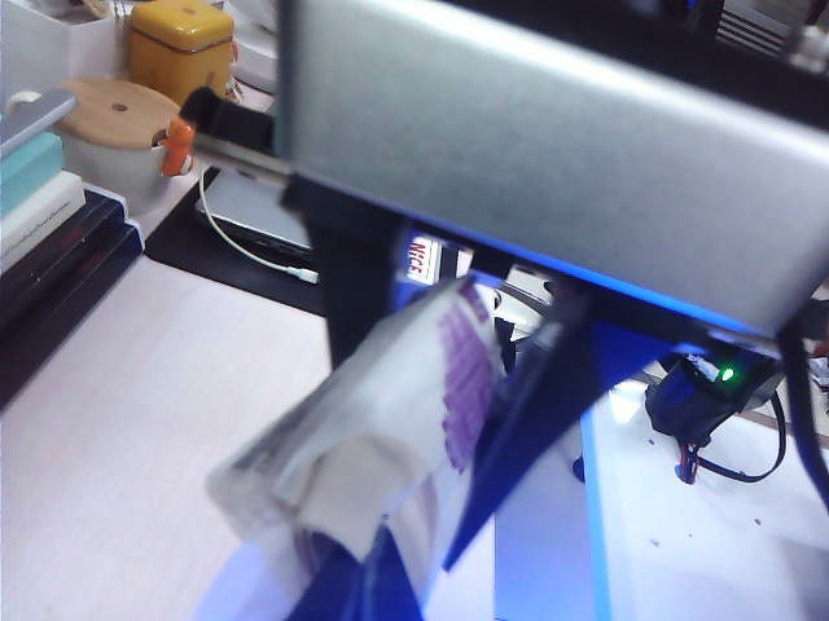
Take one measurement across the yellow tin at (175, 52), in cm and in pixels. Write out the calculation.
Actual size ≈ 9.2 cm
Edge pixels: (128, 52), (232, 52)
Size in the image = 232 - 128 = 104 px
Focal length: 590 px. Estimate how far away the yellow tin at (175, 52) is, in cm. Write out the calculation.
Depth = focal length · actual size / size in the image = 590 · 9.2 / 104 = 52.2 cm
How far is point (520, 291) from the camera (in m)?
0.630
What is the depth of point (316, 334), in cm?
48.8
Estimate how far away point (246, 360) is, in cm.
44.2
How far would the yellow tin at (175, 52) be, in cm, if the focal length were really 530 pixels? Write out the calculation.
Depth = focal length · actual size / size in the image = 530 · 9.2 / 104 = 46.9 cm
